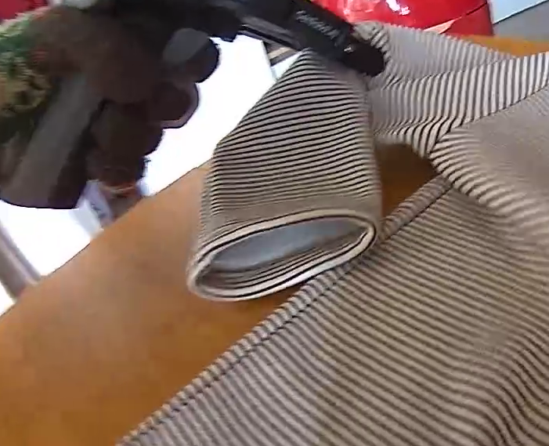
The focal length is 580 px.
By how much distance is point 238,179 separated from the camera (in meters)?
0.243

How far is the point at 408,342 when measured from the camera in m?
0.184

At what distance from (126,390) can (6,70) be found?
0.153m

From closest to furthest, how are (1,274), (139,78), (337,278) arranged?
(337,278) → (139,78) → (1,274)

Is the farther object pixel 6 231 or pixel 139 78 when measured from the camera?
pixel 6 231

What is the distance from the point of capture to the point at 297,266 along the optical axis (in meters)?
0.235

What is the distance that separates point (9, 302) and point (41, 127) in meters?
1.006

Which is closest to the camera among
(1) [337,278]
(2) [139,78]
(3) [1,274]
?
(1) [337,278]

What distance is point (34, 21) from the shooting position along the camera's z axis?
0.780ft

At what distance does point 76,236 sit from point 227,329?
1221 millimetres

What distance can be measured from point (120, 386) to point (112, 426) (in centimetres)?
2.4

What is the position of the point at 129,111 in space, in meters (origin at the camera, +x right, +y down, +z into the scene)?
(-0.068, -0.053, 0.264)

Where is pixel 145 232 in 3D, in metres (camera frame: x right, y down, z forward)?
(-0.085, 0.004, 0.378)

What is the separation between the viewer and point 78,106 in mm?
253

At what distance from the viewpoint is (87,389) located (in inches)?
10.40

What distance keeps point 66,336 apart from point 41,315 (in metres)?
0.044

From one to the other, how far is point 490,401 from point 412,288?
0.062 meters

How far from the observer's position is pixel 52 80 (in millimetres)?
245

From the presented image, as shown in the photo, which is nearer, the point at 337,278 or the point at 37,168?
the point at 337,278

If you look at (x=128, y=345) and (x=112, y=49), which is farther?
(x=128, y=345)

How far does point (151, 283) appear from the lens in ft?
1.049

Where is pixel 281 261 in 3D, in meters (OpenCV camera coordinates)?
(0.003, 0.016, 0.241)

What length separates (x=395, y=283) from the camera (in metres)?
0.213
